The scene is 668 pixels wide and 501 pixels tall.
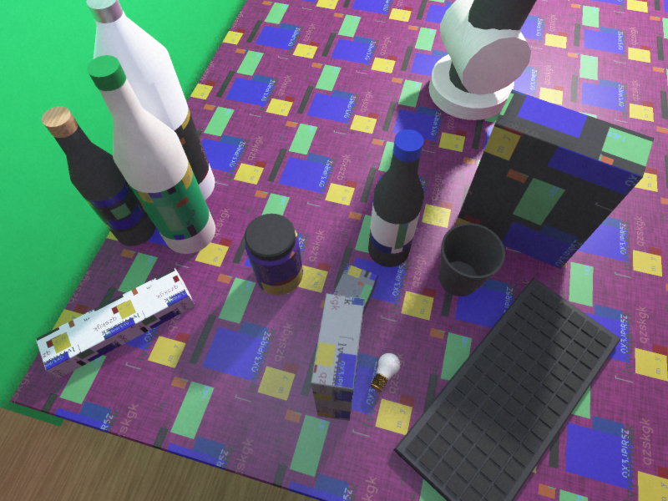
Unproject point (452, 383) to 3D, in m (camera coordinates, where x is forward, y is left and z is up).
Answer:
(0.589, -0.145, -0.164)

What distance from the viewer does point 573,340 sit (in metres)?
0.614

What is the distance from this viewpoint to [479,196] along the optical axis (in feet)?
2.100

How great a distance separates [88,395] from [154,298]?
0.141 metres

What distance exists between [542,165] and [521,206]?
8.1 centimetres

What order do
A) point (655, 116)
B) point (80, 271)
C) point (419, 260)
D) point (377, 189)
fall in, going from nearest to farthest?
point (377, 189)
point (419, 260)
point (655, 116)
point (80, 271)

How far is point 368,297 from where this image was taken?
2.075 ft

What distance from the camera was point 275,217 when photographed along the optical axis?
590 mm

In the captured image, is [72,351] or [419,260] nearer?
[72,351]

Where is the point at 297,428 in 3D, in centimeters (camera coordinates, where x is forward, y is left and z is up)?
(57.8, 4.4, -21.5)

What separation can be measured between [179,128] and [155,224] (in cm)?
13.1

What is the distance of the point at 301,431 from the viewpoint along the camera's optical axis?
0.577 m

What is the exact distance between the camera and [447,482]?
0.536 metres

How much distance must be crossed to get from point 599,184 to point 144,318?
1.852 feet

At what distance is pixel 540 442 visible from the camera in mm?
553

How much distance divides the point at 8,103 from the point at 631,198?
1.072 metres

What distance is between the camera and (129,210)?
2.105 feet

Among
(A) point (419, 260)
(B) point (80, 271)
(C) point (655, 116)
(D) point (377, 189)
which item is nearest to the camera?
(D) point (377, 189)

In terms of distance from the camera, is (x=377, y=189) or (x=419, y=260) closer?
(x=377, y=189)

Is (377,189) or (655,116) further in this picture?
(655,116)

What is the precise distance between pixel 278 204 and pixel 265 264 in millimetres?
179

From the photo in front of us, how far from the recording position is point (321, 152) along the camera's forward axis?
0.787m

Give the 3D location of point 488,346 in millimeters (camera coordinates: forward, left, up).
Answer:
(608, -196, -123)
